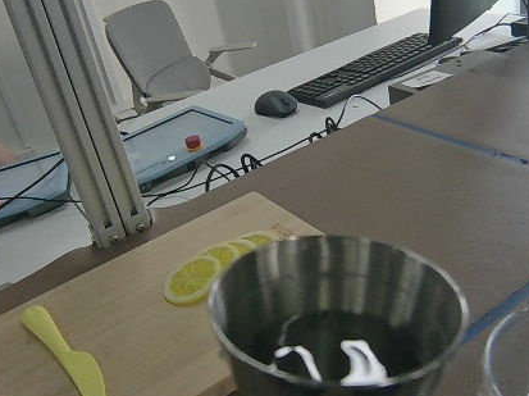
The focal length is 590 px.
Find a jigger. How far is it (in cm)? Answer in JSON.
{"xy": [337, 340], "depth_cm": 17.7}
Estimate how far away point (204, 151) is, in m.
1.081
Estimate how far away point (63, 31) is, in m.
0.589
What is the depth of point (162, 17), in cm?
223.2
